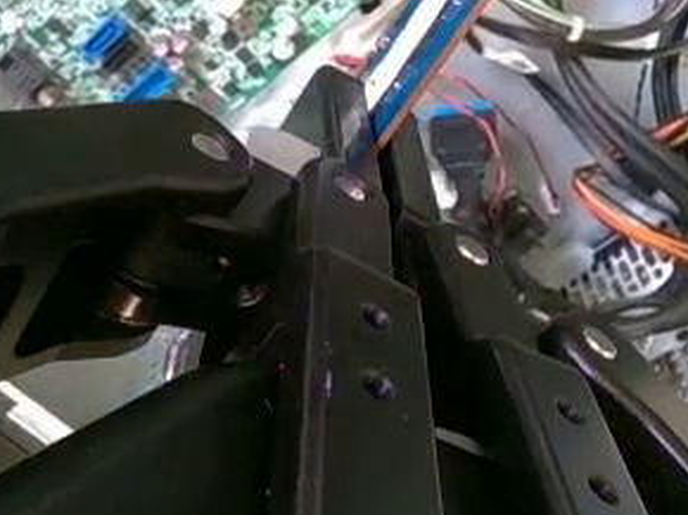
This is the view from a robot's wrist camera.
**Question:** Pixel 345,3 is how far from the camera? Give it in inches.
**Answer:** About 12.7 inches.

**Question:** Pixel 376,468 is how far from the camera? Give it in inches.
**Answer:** About 3.0 inches.

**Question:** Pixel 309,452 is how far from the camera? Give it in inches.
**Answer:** About 3.0 inches.

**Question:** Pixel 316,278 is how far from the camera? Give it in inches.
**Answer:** About 3.8 inches.

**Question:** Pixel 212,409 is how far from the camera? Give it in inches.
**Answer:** About 3.2 inches.

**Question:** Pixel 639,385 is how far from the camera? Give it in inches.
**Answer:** About 4.3 inches.

